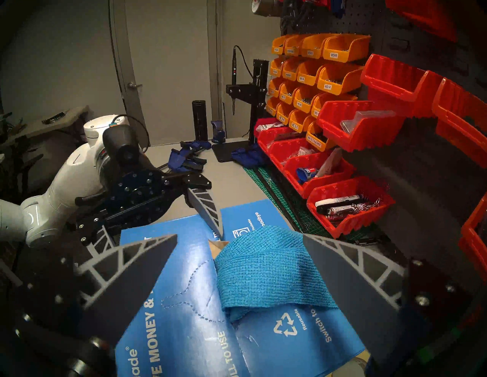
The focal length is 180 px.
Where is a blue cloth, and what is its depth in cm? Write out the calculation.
Position in the image: (266, 268)
Endpoints: (268, 226), (278, 305)
Apparent size = √((278 − 268)² + (305 − 226)²) = 80 px
Actual size ≈ 5.8 cm
Distance = focal length × actual size / apparent size = 180 × 5.8 / 80 = 13.1 cm
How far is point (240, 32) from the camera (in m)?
1.310
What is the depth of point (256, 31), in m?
1.073
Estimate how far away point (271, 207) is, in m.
0.224
